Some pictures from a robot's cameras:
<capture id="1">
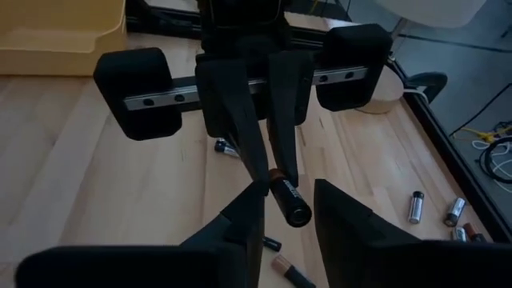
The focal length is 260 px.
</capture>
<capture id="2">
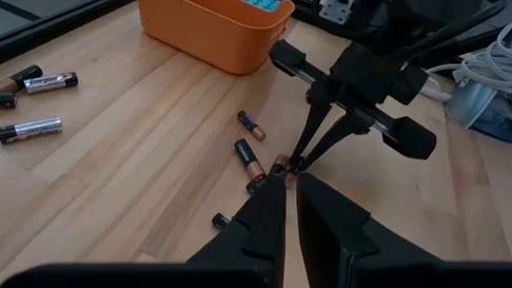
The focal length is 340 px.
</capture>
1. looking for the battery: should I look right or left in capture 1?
right
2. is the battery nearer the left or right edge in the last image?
left
